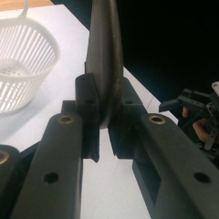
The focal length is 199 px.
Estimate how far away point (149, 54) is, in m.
1.040
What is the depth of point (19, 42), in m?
0.321
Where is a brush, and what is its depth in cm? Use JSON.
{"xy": [103, 64], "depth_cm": 8.5}
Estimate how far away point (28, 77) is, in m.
0.230
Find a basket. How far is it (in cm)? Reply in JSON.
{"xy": [6, 69], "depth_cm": 34.0}
